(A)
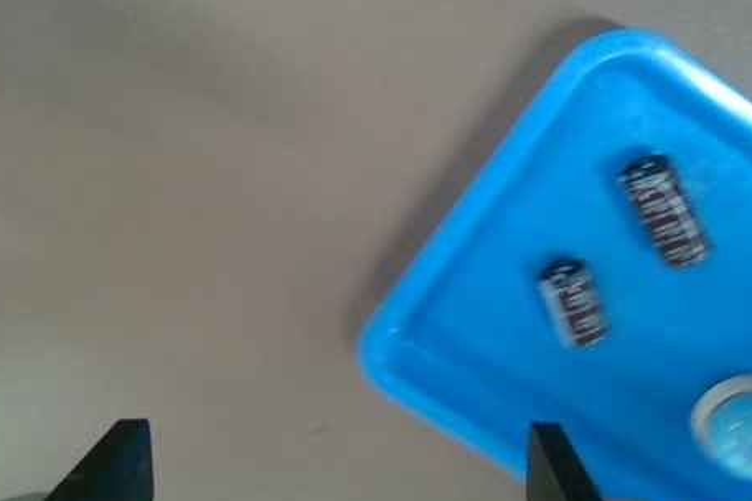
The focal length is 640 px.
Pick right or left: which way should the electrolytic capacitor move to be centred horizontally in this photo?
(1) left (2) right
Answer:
(1)
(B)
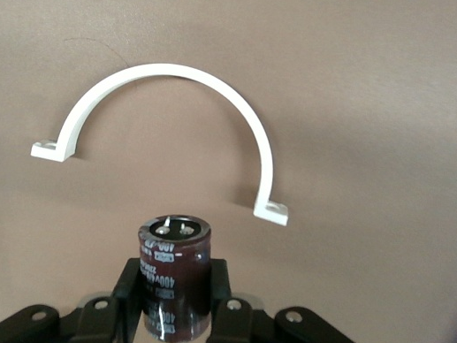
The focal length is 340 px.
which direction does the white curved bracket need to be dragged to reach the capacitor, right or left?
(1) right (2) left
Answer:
(1)
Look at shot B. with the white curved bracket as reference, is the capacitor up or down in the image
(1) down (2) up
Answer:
(1)
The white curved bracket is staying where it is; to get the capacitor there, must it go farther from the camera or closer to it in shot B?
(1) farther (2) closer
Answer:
(1)
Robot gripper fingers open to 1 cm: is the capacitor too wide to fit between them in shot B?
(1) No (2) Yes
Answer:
(2)
